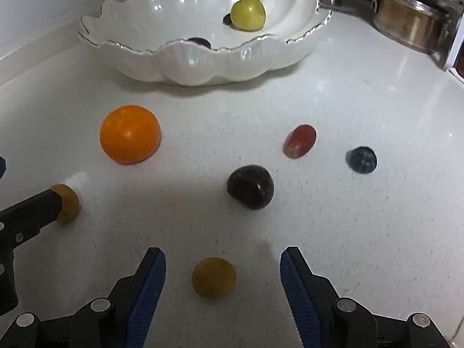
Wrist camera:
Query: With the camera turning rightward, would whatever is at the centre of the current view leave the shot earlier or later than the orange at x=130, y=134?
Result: later
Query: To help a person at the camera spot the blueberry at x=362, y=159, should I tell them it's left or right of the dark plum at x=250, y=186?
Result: right
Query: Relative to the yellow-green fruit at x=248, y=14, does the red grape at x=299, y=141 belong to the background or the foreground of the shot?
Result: the foreground
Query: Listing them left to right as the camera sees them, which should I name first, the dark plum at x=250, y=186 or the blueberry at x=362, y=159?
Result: the dark plum
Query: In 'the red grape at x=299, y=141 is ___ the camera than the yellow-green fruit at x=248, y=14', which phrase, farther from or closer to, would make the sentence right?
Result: closer to
